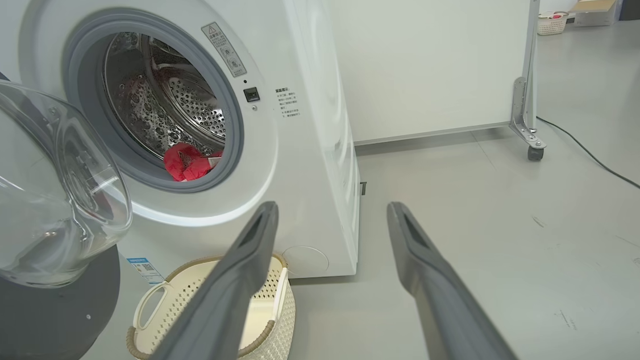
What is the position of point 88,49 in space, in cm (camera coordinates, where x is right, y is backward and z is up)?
(-32.3, -38.2, 18.3)

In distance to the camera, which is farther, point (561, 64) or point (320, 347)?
point (561, 64)

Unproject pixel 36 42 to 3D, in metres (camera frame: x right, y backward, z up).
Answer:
(-0.399, -0.375, 0.194)

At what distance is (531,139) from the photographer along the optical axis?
2.534 feet

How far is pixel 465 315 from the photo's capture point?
0.198ft

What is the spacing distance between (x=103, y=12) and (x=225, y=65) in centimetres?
16.6

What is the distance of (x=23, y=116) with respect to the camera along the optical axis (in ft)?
0.973

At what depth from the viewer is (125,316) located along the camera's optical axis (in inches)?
24.95

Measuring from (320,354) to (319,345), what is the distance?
1.6cm

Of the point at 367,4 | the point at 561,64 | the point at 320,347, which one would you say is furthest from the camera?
the point at 561,64

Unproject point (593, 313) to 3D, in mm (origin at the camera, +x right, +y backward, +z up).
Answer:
(421, -410, -206)

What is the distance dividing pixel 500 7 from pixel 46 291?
1033 mm

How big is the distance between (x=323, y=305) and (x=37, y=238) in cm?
44.0

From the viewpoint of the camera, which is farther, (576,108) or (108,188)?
(576,108)

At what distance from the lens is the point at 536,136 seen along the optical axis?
776 millimetres

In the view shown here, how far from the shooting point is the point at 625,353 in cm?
35.5

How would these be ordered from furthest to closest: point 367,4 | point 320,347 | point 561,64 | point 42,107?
point 561,64
point 367,4
point 320,347
point 42,107

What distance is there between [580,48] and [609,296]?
1.628 metres

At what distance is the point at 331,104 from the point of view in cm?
50.4

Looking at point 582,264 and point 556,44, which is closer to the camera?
point 582,264

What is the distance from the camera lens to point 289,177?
1.467ft

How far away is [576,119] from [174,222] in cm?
118.3

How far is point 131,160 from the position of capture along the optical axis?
51.2 centimetres
